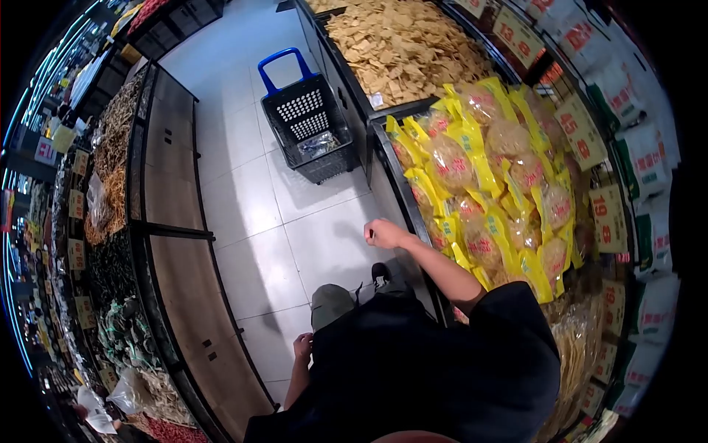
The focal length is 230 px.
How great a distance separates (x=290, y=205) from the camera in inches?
63.75

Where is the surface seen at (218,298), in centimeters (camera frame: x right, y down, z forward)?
(-91.1, 56.1, 145.2)

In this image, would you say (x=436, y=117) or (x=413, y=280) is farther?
(x=413, y=280)

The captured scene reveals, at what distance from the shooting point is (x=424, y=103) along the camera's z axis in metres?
0.724

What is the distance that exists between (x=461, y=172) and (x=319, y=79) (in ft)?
3.211

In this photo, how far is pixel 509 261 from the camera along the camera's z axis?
0.421 m

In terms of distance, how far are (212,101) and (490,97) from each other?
2644 mm

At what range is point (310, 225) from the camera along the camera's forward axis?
1583 mm

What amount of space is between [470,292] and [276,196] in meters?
1.507

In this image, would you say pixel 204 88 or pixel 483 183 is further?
pixel 204 88

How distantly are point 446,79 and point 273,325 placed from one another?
186.8cm

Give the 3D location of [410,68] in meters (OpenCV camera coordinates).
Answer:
(0.267, -0.587, 0.689)

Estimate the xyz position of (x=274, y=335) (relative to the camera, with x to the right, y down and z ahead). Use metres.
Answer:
(-0.521, 0.891, 1.579)

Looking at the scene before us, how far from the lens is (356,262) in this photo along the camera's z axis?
5.057ft

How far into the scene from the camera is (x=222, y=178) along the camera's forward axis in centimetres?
177.0

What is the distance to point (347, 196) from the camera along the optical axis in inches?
62.87

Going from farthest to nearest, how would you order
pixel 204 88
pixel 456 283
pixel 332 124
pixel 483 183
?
pixel 204 88 → pixel 332 124 → pixel 483 183 → pixel 456 283

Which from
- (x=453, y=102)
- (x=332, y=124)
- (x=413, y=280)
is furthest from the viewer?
(x=332, y=124)

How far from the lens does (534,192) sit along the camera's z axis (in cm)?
44.2

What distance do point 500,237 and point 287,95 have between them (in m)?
1.257

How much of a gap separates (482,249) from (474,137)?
11.36 inches

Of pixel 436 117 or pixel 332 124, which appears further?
pixel 332 124

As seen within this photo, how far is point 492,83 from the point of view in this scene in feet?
1.692
